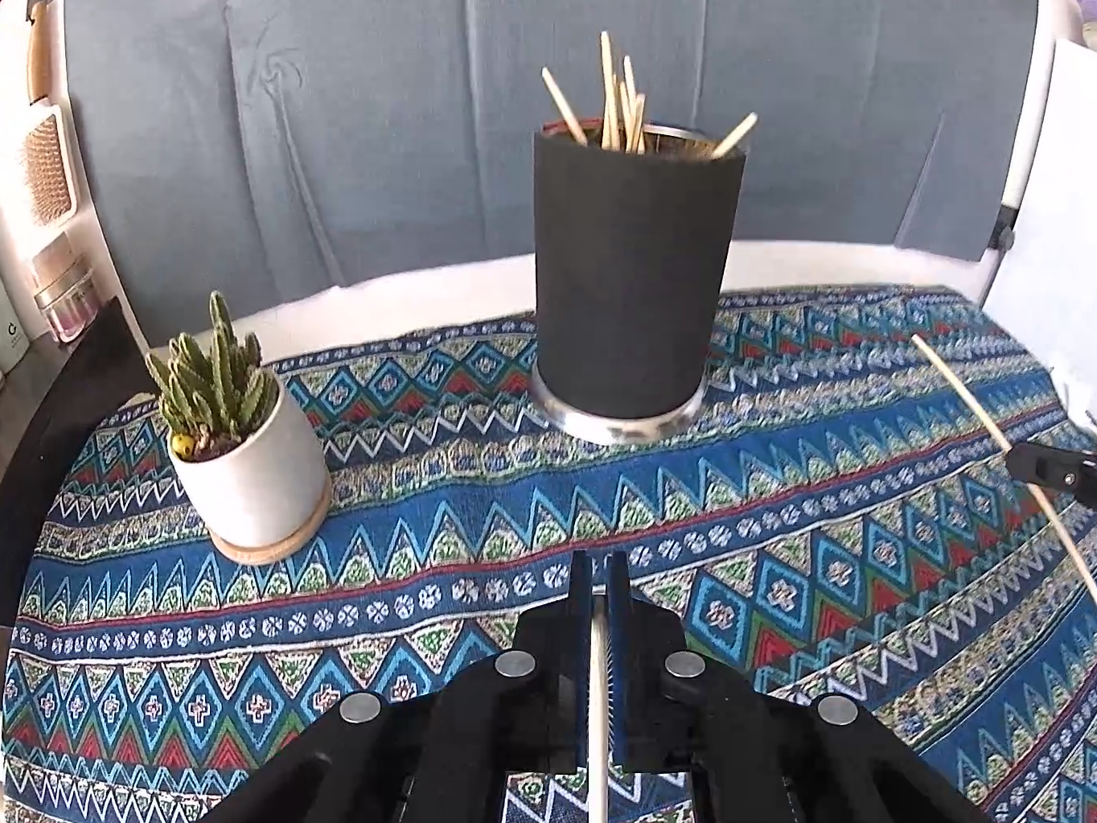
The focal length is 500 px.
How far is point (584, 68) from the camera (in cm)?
32.4
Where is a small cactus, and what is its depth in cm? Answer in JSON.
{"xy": [218, 397], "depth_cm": 17.1}
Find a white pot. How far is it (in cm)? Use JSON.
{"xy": [254, 495], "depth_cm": 18.7}
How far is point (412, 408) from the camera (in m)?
0.303
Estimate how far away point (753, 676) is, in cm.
19.1
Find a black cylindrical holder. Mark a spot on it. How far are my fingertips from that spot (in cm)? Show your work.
Where the fingertips would meet: pixel (593, 573), depth ~ 13.1 cm
Black cylindrical holder: pixel (629, 234), depth ~ 20.7 cm
Ahead = object depth - fingertip depth = 20.7 - 13.1 = 7.6 cm
Right of the fingertips ~ 1.6 cm
Down from the fingertips ~ -12.8 cm
Total distance = sqrt(ahead**2 + right**2 + down**2) = sqrt(7.6**2 + 1.6**2 + (-12.8)**2) = 15.0 cm
